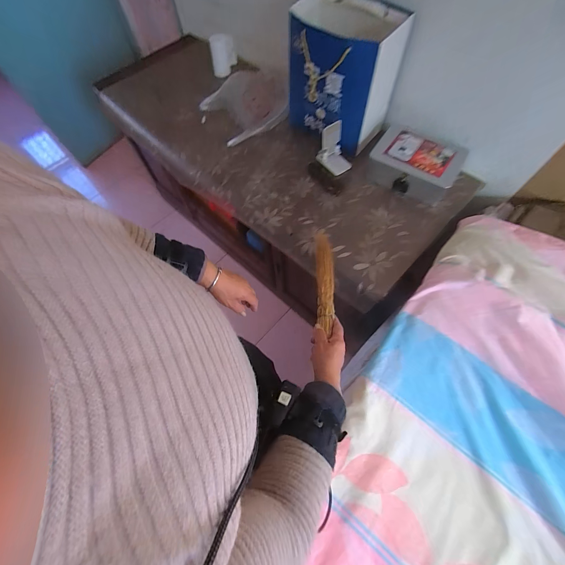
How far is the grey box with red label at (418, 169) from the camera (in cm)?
82.2
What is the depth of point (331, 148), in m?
0.818
